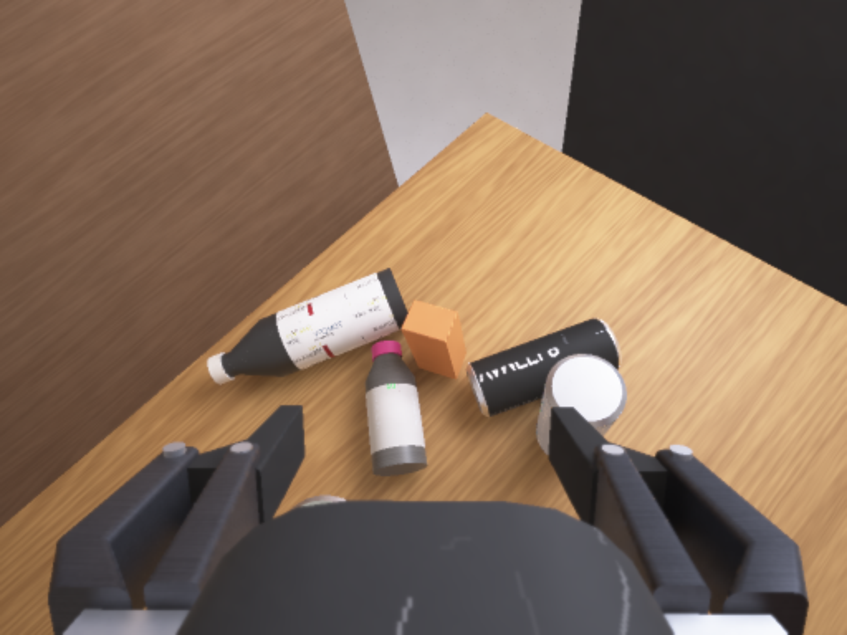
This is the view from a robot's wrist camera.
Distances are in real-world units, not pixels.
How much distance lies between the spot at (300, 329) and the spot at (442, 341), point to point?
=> 15.0 cm
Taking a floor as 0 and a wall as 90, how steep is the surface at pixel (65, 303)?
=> 90°
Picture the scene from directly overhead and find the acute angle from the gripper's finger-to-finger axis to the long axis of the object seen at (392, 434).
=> 81°
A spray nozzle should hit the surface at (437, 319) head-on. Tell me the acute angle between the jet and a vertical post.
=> 0°
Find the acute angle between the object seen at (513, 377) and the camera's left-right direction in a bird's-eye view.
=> 18°
